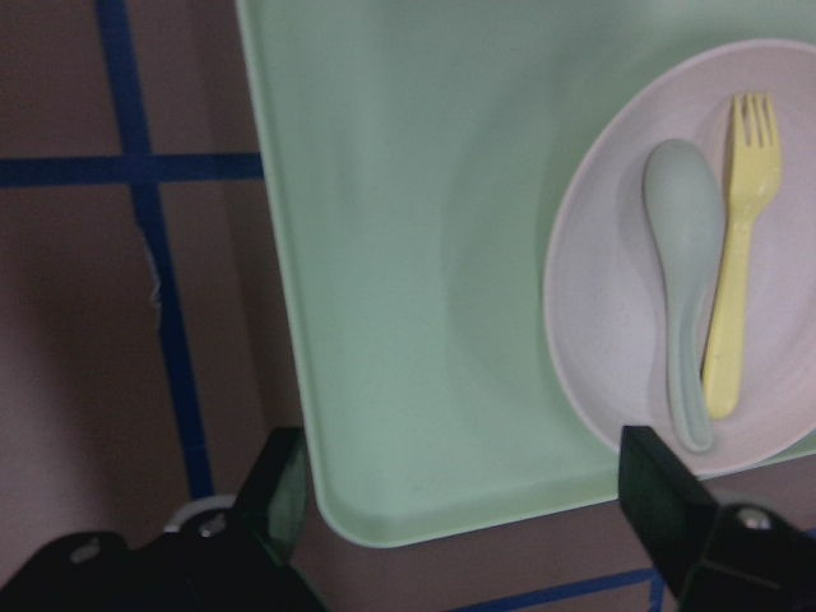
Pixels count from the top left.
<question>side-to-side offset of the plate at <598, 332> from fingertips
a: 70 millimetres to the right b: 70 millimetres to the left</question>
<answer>a</answer>
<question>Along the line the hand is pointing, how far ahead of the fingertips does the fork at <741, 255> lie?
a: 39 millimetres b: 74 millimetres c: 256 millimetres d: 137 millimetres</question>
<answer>d</answer>
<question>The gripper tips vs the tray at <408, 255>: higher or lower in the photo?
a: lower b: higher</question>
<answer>a</answer>
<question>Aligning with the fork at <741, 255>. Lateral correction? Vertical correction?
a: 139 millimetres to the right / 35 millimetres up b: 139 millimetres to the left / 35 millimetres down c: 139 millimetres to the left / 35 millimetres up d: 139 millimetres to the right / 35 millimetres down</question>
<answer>a</answer>
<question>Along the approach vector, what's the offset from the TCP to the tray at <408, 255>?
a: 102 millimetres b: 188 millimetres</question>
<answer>a</answer>
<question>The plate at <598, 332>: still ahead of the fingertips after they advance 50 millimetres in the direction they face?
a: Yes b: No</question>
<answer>a</answer>
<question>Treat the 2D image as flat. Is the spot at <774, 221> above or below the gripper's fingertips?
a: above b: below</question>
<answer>a</answer>
